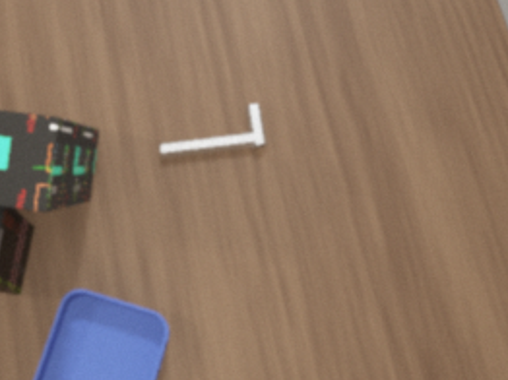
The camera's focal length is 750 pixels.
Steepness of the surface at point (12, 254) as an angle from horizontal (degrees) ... 90
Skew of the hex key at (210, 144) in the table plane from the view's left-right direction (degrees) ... 9
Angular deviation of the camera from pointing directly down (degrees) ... 15
